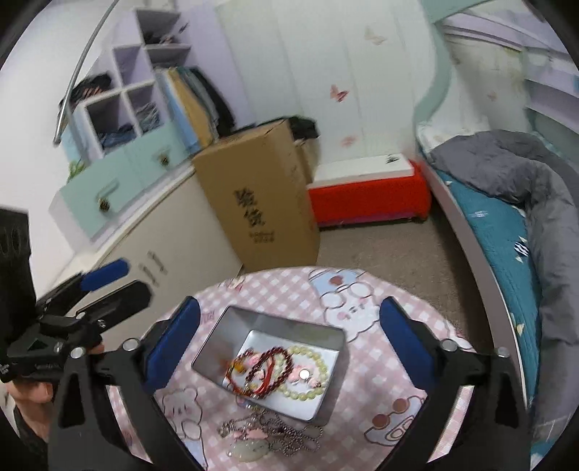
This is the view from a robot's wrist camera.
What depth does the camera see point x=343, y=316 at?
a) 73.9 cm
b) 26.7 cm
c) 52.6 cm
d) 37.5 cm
b
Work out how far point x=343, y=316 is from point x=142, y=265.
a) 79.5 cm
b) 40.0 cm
a
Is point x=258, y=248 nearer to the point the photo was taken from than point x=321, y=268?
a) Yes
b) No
b
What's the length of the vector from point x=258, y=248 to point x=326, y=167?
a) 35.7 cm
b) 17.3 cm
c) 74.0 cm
c
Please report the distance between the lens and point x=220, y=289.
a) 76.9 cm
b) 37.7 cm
b
